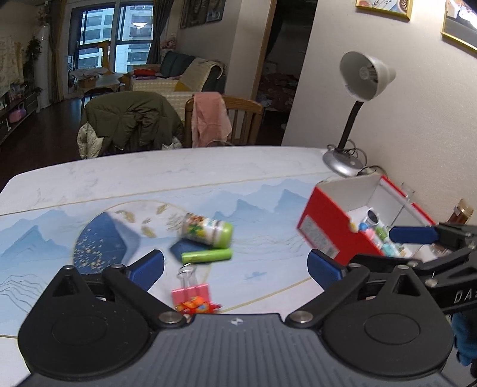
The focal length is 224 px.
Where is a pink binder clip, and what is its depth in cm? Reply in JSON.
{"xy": [190, 293], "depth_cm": 27.5}
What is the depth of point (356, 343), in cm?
4.3
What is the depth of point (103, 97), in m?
0.936
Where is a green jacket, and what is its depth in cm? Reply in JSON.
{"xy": [131, 122], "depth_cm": 107.3}
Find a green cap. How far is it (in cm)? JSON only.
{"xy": [226, 235], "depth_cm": 35.1}
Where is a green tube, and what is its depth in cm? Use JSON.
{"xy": [207, 255], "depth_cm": 34.0}
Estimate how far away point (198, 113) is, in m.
1.079
